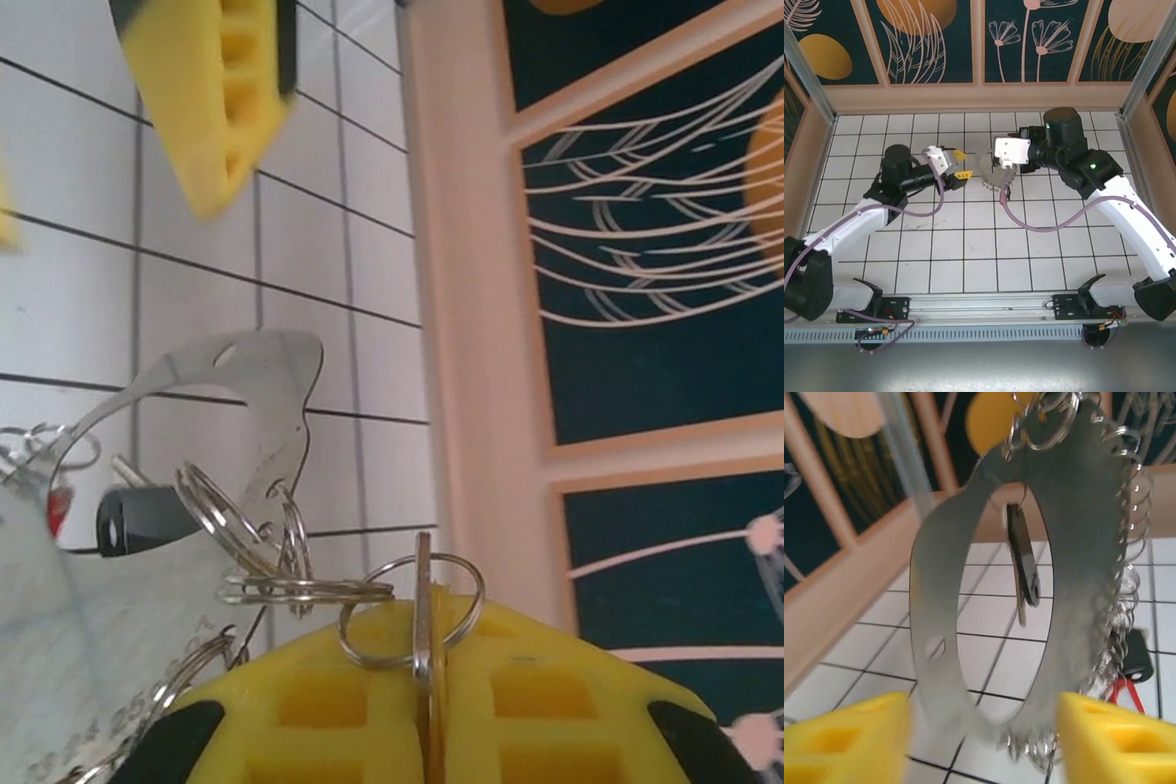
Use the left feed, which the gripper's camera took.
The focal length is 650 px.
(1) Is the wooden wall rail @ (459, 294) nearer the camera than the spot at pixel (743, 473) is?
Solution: no
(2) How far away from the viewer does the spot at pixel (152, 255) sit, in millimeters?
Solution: 454mm
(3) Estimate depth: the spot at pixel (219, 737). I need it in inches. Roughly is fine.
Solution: 2in
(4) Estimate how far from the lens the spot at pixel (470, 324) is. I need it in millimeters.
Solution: 675mm
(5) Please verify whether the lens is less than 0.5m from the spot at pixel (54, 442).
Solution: yes
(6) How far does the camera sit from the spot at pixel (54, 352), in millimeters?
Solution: 393mm
